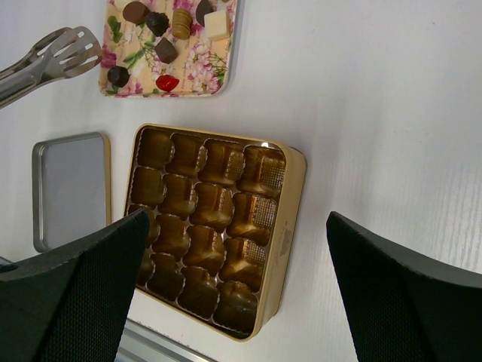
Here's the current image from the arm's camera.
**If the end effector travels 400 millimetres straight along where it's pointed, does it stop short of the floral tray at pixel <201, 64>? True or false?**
false

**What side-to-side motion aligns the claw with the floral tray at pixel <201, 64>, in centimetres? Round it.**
5 centimetres to the left

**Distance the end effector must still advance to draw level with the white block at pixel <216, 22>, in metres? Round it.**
0.26 metres

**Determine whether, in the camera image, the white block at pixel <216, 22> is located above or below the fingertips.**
above

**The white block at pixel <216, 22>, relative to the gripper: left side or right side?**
left

